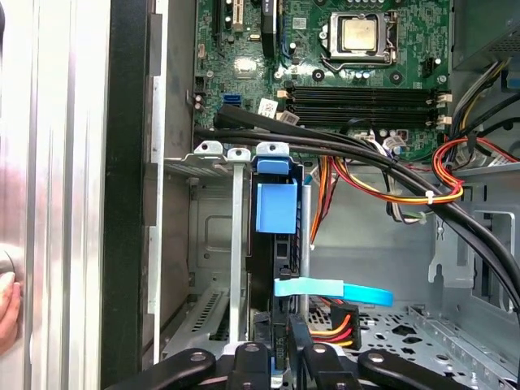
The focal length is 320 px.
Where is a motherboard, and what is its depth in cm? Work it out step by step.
Location: (360, 67)
Endpoints: (195, 78), (449, 80)
Size in the image = √((449 - 195)² + (80 - 78)²) = 254 px
Real size ≈ 24.4 cm
Distance from the camera = focal length × real size / size in the image = 320 × 24.4 / 254 = 30.7 cm
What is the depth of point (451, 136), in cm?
29.4
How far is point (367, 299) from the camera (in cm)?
16.4
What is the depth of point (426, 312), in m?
0.318
